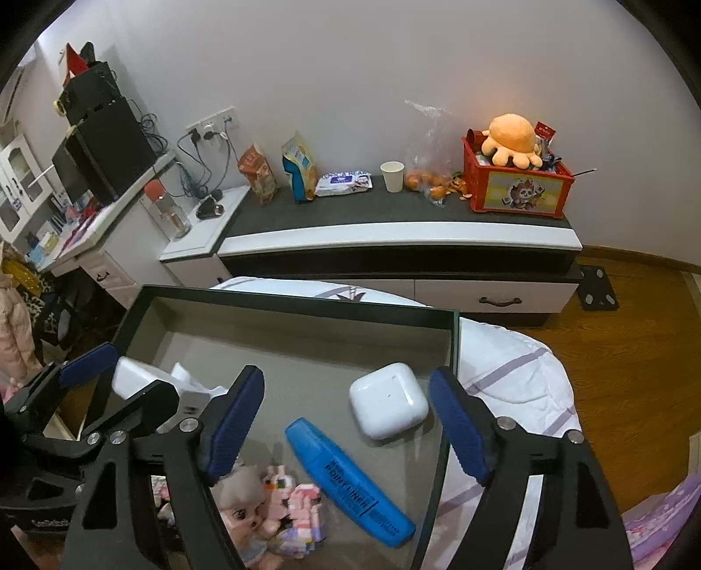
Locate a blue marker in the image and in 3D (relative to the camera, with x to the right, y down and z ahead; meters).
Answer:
(348, 480), at (0.002, 0.104, 0.132)

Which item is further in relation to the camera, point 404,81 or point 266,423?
point 404,81

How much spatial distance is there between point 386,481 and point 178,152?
50.68 inches

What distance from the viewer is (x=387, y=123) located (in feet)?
2.411

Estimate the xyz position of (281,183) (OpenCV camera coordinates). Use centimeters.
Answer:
(-25.8, -47.0, 99.4)

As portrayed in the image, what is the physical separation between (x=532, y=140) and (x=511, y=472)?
83.1cm

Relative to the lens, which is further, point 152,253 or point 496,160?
point 152,253

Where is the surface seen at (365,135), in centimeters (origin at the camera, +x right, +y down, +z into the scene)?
(6.8, -55.3, 78.5)

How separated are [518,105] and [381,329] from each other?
918 mm

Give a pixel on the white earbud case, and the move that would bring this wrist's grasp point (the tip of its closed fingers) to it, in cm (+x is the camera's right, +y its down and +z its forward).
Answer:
(388,400), offset (2.4, 2.2, 2.2)

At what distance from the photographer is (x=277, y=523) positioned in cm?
11.1

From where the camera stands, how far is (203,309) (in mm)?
214

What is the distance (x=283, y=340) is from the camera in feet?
0.680

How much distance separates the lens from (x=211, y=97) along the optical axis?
0.687m

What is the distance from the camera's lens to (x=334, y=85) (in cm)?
64.6

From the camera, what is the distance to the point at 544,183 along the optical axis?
0.559 meters

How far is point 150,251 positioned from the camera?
0.838 m

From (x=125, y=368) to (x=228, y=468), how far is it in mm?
100

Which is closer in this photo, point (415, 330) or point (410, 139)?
point (415, 330)
